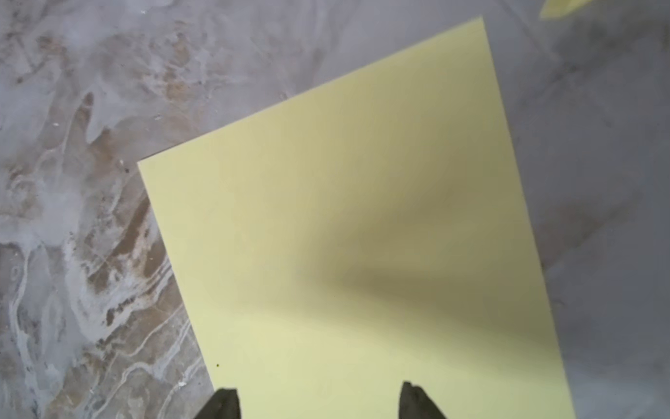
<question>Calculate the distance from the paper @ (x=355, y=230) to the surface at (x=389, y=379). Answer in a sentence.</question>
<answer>A straight line from the paper @ (x=355, y=230) to the surface at (x=389, y=379) would be 0.058 m long.</answer>
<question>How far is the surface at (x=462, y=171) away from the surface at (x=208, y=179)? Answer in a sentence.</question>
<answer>The distance from the surface at (x=462, y=171) to the surface at (x=208, y=179) is 0.101 m.</answer>
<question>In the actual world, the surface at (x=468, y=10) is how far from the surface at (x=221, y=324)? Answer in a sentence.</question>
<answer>The direct distance between the surface at (x=468, y=10) and the surface at (x=221, y=324) works out to 0.149 m.</answer>
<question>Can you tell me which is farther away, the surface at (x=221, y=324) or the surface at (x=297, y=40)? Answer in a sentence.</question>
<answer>As for the surface at (x=221, y=324) and the surface at (x=297, y=40), the farther away is the surface at (x=221, y=324).</answer>
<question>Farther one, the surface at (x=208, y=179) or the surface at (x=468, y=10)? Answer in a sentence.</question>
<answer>Between the surface at (x=208, y=179) and the surface at (x=468, y=10), the more distant from the lens is the surface at (x=208, y=179).</answer>
